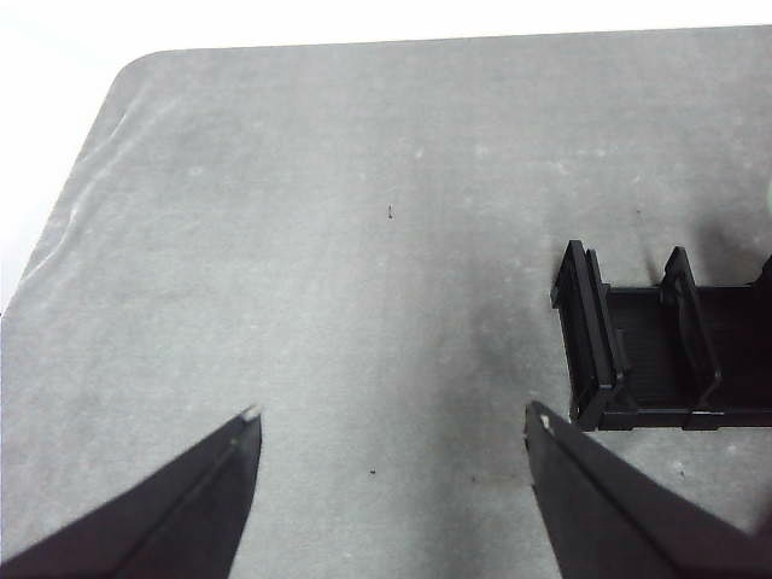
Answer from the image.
- How far off is the rack at (653, 362) from the hand's fingertips? [millimetres] A rough figure will do. Say it as you would aloud.
- Three hundred sixty-seven millimetres.
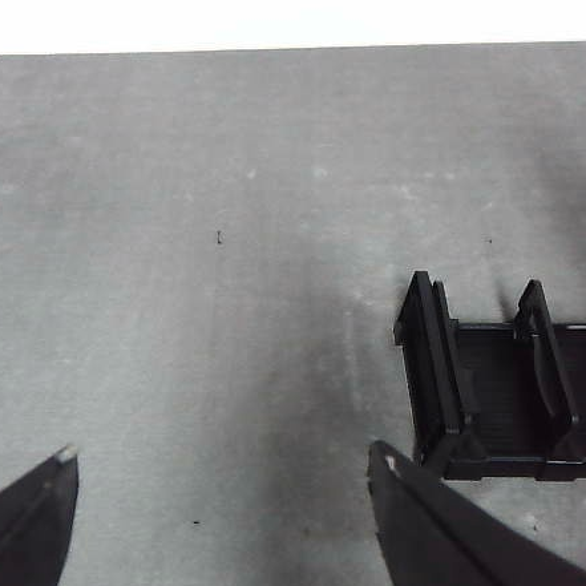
- How far off is the rack at (514, 399) from the hand's fingertips? [millimetres] A rough figure will do. Say it as you would aloud.
- Three hundred seventy-five millimetres.
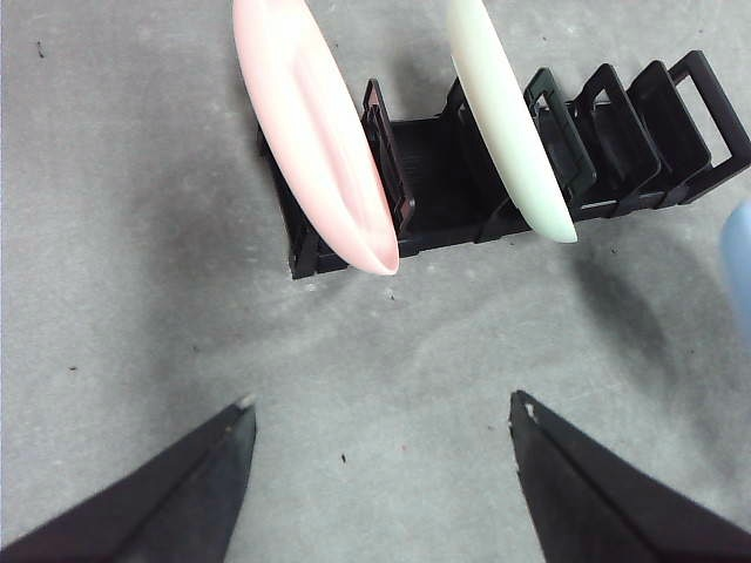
- How far off is the rack at (434, 154) from the hand's fingertips? [millimetres] A rough figure will do. Say it as you would aloud.
- Three hundred sixty-four millimetres.
